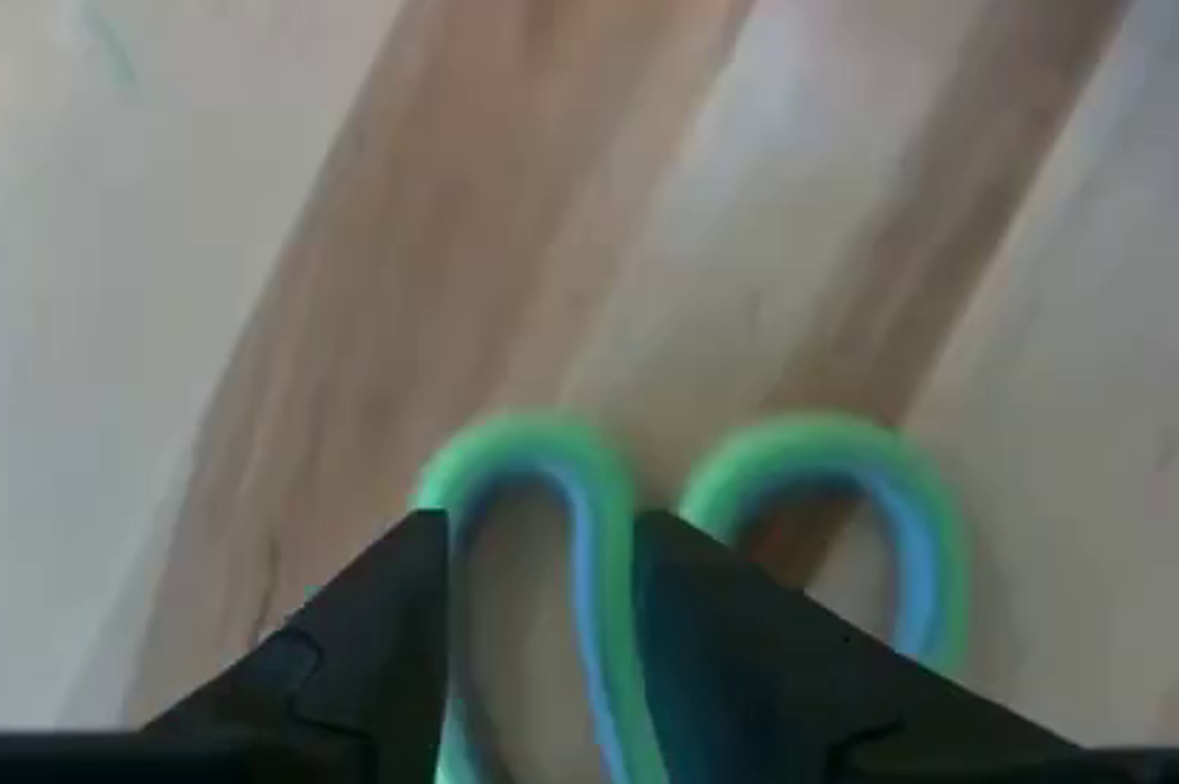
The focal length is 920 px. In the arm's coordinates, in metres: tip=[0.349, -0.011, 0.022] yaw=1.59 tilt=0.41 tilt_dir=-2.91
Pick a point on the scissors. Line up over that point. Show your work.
Scissors: pixel (609, 603)
Going straight down, the gripper lands at: (555, 549)
Error right in the image ≈ 0.007 m
Error up in the image ≈ -0.007 m
Image right, in the arm's axes = (cos(yaw), sin(yaw)) = (cos(1.59), sin(1.59)) = (-0.019, 1.000)
Image up, in the arm's axes = (-sin(yaw), cos(yaw)) = (-1.000, -0.019)
Move = error right · image right + error up · image up = 0.007 · (-0.019, 1.000) + (-0.007) · (-1.000, -0.019) = (0.007, 0.007) m
New position = tip + move = (0.349, -0.011) + (0.007, 0.007) = (0.356, -0.004) m
Length of the move = √(0.007² + 0.007²) = 0.010 m
Lined up already (within 0.02 m)? 0.010 < 0.02, so yes
